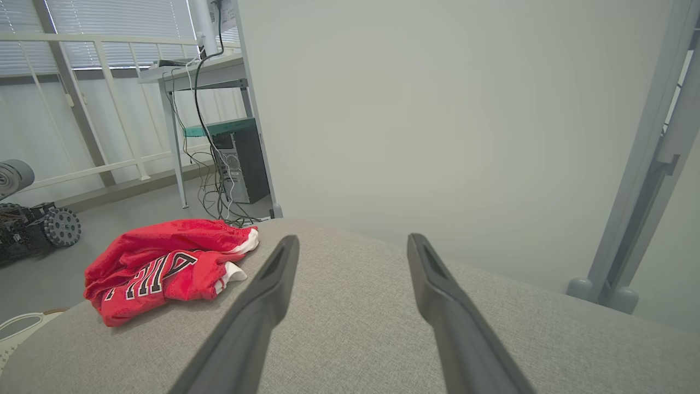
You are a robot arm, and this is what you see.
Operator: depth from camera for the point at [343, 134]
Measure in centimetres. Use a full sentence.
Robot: From where the picture was taken, the point at [343, 134] is about 75.8 cm away.
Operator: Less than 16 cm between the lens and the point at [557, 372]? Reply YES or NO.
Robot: NO.
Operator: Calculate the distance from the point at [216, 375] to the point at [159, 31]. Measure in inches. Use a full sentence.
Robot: The real-world distance between the point at [216, 375] and the point at [159, 31] is approximately 118.0 in.
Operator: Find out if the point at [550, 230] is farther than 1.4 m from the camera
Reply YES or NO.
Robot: NO.
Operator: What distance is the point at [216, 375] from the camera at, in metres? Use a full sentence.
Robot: The depth of the point at [216, 375] is 0.055 m.
